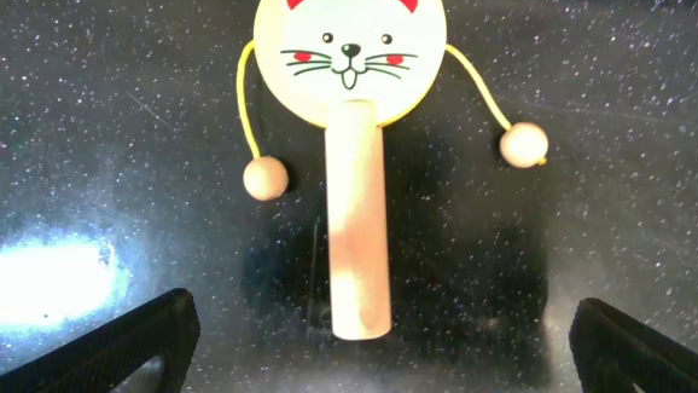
### Which arrow key, left or right, moves a cursor on this image from the thin pale scratch near (138, 102) toward the wooden handle near (360, 302)?
Options: left | right
right

### Claim one: the wooden handle near (360, 302) sits left of the thin pale scratch near (138, 102). Claim two: the wooden handle near (360, 302) sits right of the thin pale scratch near (138, 102). Which claim is true, the first claim or the second claim?
Options: the second claim | the first claim
the second claim

### In a Cartesian frame with y pointing up over the image, would subtracting the y of the thin pale scratch near (138, 102) from the y of the wooden handle near (360, 302) give a negative or positive number?
Options: negative | positive
negative

